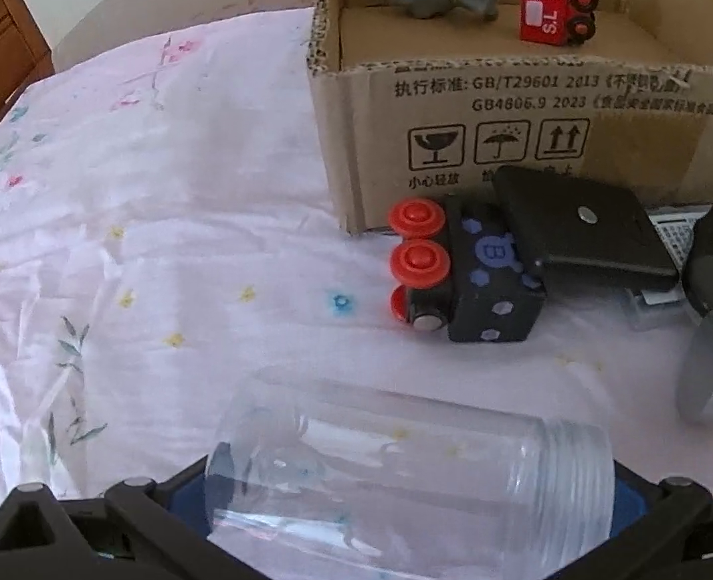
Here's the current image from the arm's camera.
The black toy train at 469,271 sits 15.5cm from the camera.
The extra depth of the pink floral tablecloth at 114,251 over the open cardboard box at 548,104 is 5.6cm.
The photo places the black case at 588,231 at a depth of 15.7cm.
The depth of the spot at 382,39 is 29.4cm.
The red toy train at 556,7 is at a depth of 26.0cm.
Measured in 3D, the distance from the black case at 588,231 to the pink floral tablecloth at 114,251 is 19.8cm.
